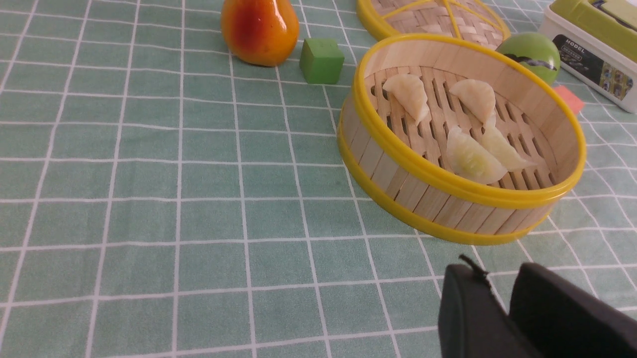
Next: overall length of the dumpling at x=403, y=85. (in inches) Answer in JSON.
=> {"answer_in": 2.0}
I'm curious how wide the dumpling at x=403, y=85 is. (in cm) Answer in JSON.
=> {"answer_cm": 2.8}
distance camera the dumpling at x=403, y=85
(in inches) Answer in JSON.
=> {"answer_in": 17.2}
